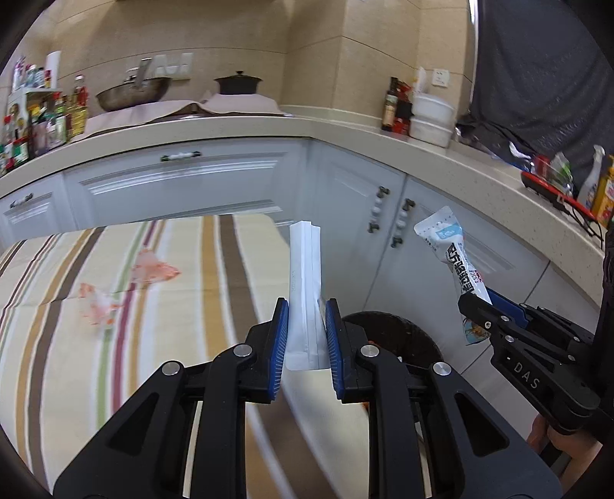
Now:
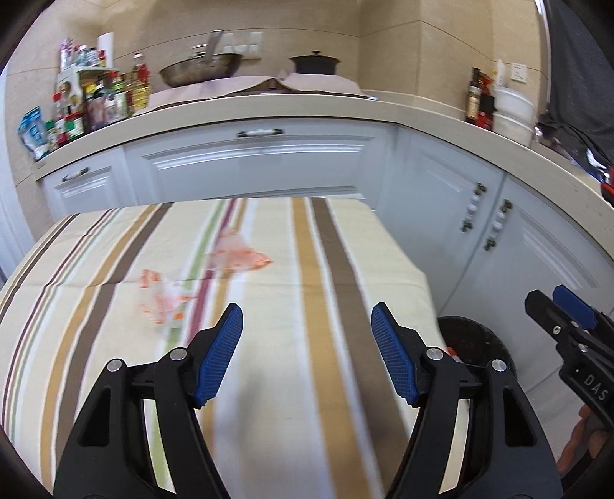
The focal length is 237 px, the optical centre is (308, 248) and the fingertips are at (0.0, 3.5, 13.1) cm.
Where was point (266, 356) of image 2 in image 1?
[174, 348]
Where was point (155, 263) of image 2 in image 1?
[91, 280]
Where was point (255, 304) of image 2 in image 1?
[166, 307]
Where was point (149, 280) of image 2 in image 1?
[85, 291]
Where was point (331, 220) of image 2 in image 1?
[234, 234]
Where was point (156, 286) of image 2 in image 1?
[91, 296]
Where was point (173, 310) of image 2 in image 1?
[105, 316]
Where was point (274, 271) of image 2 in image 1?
[182, 280]
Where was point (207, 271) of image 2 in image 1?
[131, 284]
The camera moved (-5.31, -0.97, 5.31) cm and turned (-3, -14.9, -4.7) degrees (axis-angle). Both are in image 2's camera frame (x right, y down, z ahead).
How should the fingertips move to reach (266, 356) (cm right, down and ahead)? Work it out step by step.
Match in image 1: (174, 348)
Lens distortion: too large to triangulate
Depth ≈ 17.8 cm
Right of the camera ≈ -3.4 cm
Down from the camera ≈ 8.9 cm
From the fingertips = (right, down, depth) − fingertips = (-3.4, 8.9, 17.8) − (0.0, 3.5, 13.1) = (-3.4, 5.4, 4.7) cm
Between the fingers? no
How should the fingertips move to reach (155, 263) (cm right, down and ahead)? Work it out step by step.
Match in image 1: (91, 280)
Lens distortion: too large to triangulate
Depth ≈ 25.9 cm
Right of the camera ≈ -19.6 cm
Down from the camera ≈ 2.0 cm
From the fingertips = (right, down, depth) − fingertips = (-19.6, 2.0, 25.9) − (0.0, 3.5, 13.1) = (-19.6, -1.5, 12.8) cm
Between the fingers? no
